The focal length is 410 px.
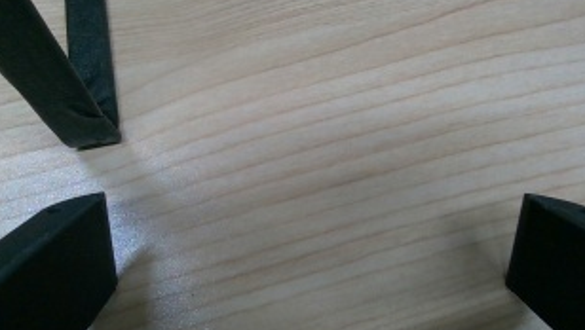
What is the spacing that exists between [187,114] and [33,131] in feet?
0.173

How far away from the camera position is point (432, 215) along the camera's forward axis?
13.3 cm

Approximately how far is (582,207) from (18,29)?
0.128 meters

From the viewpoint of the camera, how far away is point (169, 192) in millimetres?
131

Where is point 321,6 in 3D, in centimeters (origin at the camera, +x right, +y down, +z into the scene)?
(1.1, -6.3, 16.8)

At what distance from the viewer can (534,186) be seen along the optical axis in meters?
0.140

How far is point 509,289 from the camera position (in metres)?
0.122

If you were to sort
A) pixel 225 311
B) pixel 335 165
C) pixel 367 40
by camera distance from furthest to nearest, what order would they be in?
1. pixel 367 40
2. pixel 335 165
3. pixel 225 311

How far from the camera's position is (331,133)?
0.143 metres

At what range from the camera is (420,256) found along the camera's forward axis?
5.03 inches

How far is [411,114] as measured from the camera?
148 mm

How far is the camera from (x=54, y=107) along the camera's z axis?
114 millimetres

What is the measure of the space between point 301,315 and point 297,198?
1.43 inches

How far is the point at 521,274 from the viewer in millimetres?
96

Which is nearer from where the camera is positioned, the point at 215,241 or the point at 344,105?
the point at 215,241

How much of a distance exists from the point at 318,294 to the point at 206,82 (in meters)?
0.083

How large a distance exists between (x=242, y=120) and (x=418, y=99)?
6.3 centimetres

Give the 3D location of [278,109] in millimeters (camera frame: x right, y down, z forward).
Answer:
(-5, -20, 146)

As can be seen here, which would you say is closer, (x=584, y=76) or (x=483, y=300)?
(x=483, y=300)

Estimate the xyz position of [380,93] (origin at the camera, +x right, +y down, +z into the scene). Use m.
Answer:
(0.031, -0.025, 0.151)

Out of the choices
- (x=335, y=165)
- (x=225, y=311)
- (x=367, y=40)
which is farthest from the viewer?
(x=367, y=40)

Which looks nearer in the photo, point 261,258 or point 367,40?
point 261,258

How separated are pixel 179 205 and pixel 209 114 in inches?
1.35
